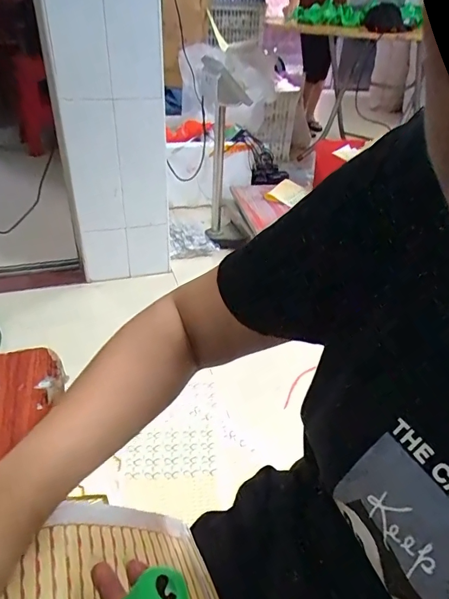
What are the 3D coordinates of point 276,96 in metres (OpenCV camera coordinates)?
(0.315, -1.220, 2.610)

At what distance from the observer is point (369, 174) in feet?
0.972

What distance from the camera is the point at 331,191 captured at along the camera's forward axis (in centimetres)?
30.6

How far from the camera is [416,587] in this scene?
22.9 cm

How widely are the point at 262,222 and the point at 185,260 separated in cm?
39.9

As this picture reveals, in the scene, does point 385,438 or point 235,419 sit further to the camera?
point 235,419

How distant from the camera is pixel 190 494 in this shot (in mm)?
913

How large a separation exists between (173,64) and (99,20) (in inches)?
14.89

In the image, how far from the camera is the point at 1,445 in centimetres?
34.8

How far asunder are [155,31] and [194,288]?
5.246ft

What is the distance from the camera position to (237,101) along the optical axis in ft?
4.886

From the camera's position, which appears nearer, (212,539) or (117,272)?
(212,539)

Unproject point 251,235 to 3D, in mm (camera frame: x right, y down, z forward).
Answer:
(115, -275, 1853)

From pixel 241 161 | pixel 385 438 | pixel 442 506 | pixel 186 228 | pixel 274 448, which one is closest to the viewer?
pixel 442 506

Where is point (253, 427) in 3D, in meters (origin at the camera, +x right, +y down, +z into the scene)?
(0.069, 0.307, 1.036)

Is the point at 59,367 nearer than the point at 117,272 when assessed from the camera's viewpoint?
Yes

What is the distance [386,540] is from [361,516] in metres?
0.018

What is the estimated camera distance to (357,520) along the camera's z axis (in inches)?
10.36

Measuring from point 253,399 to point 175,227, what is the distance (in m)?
1.035

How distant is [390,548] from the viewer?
24.4 centimetres

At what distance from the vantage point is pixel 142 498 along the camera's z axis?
2.904 ft

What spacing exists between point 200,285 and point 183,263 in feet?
4.171

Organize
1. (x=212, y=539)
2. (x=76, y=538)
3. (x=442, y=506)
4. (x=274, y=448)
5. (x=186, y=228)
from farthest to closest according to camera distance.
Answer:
(x=186, y=228)
(x=274, y=448)
(x=212, y=539)
(x=76, y=538)
(x=442, y=506)
